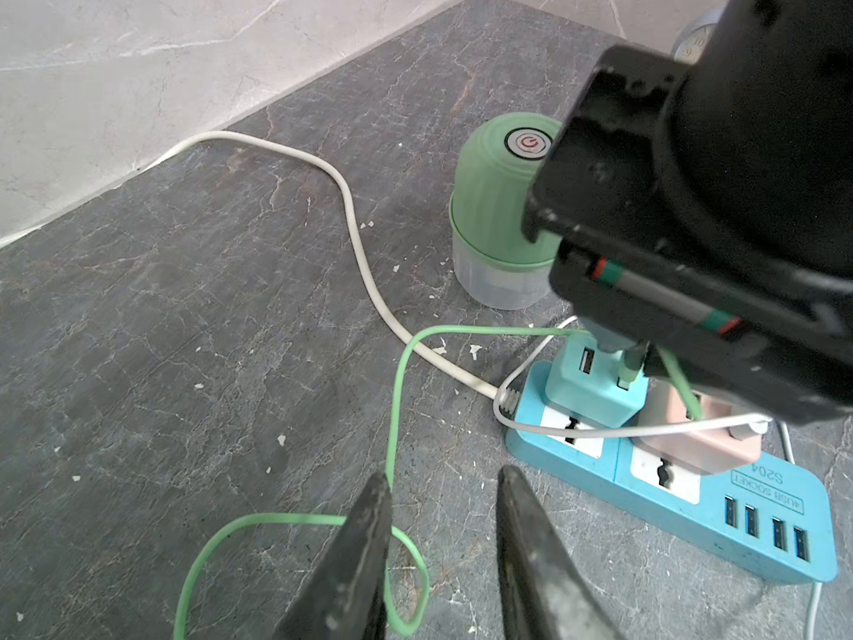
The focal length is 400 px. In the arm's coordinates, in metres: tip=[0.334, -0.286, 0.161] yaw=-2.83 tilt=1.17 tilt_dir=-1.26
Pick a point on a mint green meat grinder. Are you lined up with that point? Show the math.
Mint green meat grinder: at (490, 196)
Going straight down, the gripper lands at: (448, 566)
Error right in the picture ≈ 0.025 m
Error up in the picture ≈ 0.150 m
Picture right, in the arm's axes = (cos(yaw), sin(yaw)) = (cos(-2.83), sin(-2.83)) = (-0.952, -0.307)
Picture up, in the arm's axes = (-sin(yaw), cos(yaw)) = (0.307, -0.952)
Move = error right * picture right + error up * picture up = 0.025 * (-0.952, -0.307) + 0.150 * (0.307, -0.952) = (0.022, -0.150) m
Target = tip + move = (0.334, -0.286) + (0.022, -0.150) = (0.356, -0.436) m
Distance to move = sqrt(0.022^2 + (-0.150)^2) = 0.152 m
Lined up (within 0.02 m)? 0.152 >= 0.02, so no
